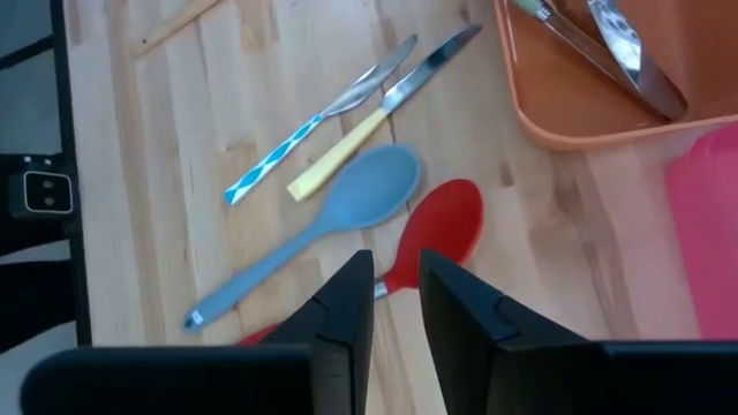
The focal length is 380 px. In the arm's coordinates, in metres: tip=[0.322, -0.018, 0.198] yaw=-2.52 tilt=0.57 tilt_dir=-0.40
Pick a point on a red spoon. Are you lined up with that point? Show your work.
Red spoon: at (436, 228)
Spot straight below the gripper: (461, 258)
Offset right in the image ≈ -0.016 m
Offset up in the image ≈ 0.022 m
Image right, in the arm's axes = (cos(yaw), sin(yaw)) = (cos(-2.52), sin(-2.52)) = (-0.813, -0.582)
Image up, in the arm's axes = (-sin(yaw), cos(yaw)) = (0.582, -0.813)
Move = offset right × image right + offset up × image up = -0.016 × (-0.813, -0.582) + 0.022 × (0.582, -0.813) = (0.026, -0.009) m
Target = tip + move = (0.322, -0.018) + (0.026, -0.009) = (0.348, -0.027) m
Length of the move = √(0.026² + (-0.009)²) = 0.028 m
Lined up (within 0.02 m)? 0.028 ≥ 0.02, so no
